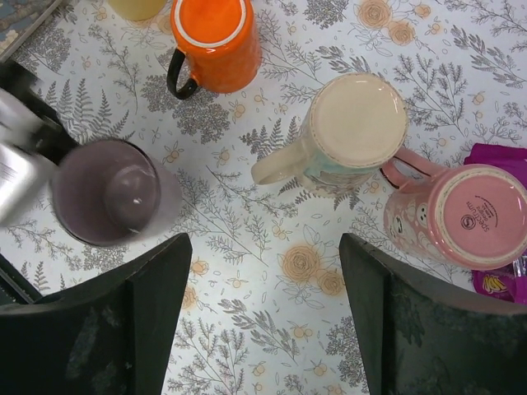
Is the straight-line separation between the orange mug at pixel (215, 32) and the gripper's fingertips at most 60 cm? (Y/N)

Y

Is the black handle at pixel (187, 90) horizontally offset to the right of the gripper? (Y/N)

N

Would a 50 cm forward shift leave the gripper's fingertips beyond the black handle at pixel (187, 90)? (Y/N)

Y

